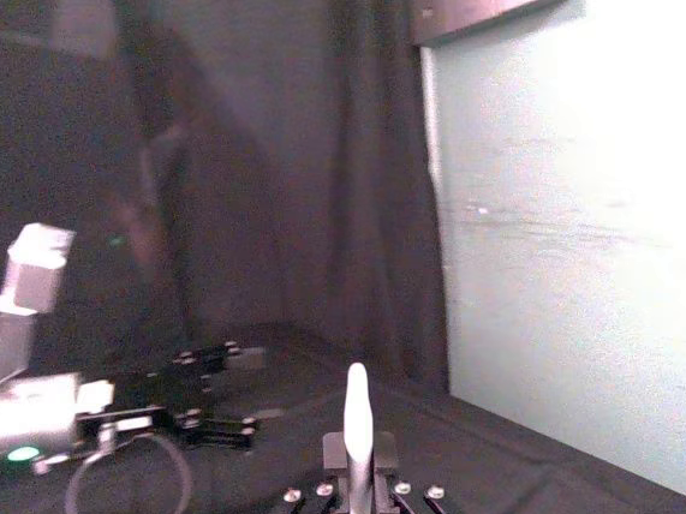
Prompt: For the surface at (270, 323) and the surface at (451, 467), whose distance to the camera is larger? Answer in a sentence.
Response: Looking at the surface at (270, 323) and the surface at (451, 467), the one further back is the surface at (270, 323).

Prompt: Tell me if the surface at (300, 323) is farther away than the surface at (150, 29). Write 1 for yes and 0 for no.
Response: 1

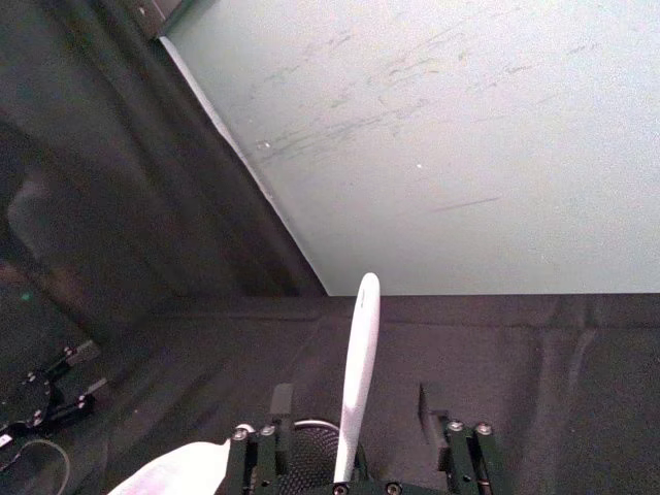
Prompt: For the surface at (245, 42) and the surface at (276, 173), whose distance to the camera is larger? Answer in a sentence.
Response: Looking at the surface at (245, 42) and the surface at (276, 173), the one further back is the surface at (276, 173).

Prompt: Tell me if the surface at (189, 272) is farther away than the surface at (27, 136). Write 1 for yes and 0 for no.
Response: 1

